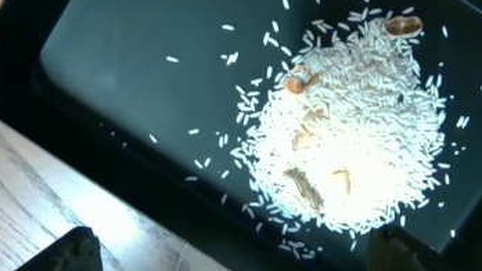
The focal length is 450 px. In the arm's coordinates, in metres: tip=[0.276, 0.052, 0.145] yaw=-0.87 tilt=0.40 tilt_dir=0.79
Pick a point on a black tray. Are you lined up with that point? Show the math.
Black tray: at (78, 82)
Spot straight below the gripper: (239, 137)
Error right in the picture ≈ -0.091 m
Error up in the picture ≈ 0.028 m
Picture right, in the arm's axes = (cos(yaw), sin(yaw)) = (cos(-0.87), sin(-0.87)) = (0.645, -0.764)
Picture up, in the arm's axes = (-sin(yaw), cos(yaw)) = (0.764, 0.645)
Move = error right · picture right + error up · picture up = -0.091 · (0.645, -0.764) + 0.028 · (0.764, 0.645) = (-0.037, 0.088) m
Goal = tip + move = (0.276, 0.052) + (-0.037, 0.088) = (0.239, 0.140) m
Length of the move = √((-0.037)² + 0.088²) = 0.095 m
Lined up (within 0.02 m)? 0.095 ≥ 0.02, so no
